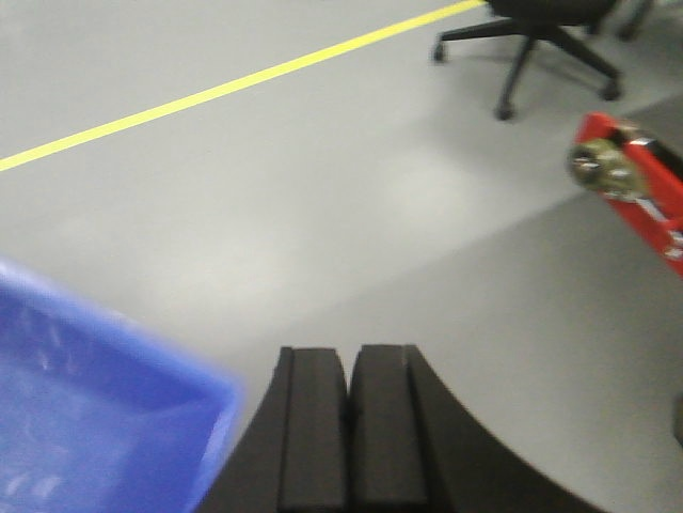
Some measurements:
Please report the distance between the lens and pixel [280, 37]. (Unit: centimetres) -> 190.7 centimetres.
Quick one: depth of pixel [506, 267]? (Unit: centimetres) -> 143.5 centimetres.
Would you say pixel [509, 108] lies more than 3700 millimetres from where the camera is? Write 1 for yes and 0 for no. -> 0
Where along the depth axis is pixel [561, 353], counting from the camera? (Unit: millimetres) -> 1303 millimetres.
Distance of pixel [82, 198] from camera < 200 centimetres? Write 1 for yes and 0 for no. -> 1
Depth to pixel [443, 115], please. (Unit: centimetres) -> 174.6 centimetres.
